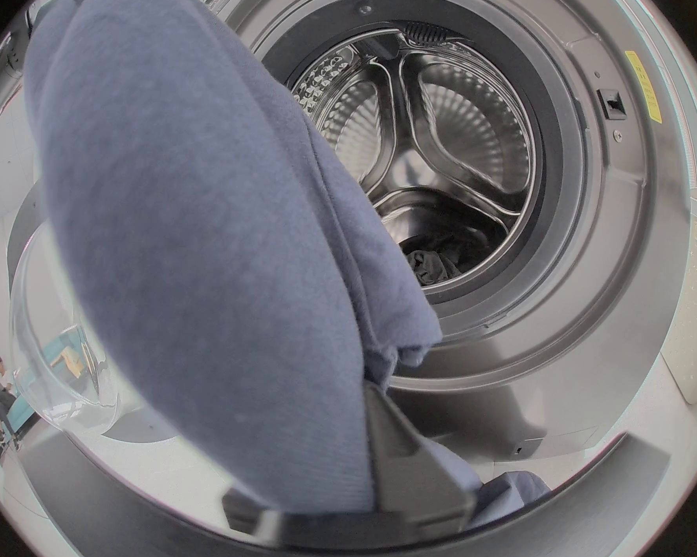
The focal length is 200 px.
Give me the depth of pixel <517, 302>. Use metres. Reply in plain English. Pixel <517, 302> sits 0.133 metres from the camera.
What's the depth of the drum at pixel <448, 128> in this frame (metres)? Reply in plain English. Relative to the camera, the drum at pixel <448, 128> sits at a depth of 0.308 metres.
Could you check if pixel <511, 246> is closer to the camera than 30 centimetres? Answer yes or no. yes
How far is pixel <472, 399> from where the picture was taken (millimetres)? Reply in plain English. The range from the camera to pixel <472, 399> is 185 millimetres.
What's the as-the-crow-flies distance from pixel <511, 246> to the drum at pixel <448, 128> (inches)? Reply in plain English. The distance of pixel <511, 246> from the drum at pixel <448, 128> is about 11.4 inches.
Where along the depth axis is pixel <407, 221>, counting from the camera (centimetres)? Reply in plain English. From the viewpoint of this photo, pixel <407, 221> is 42.1 centimetres away.
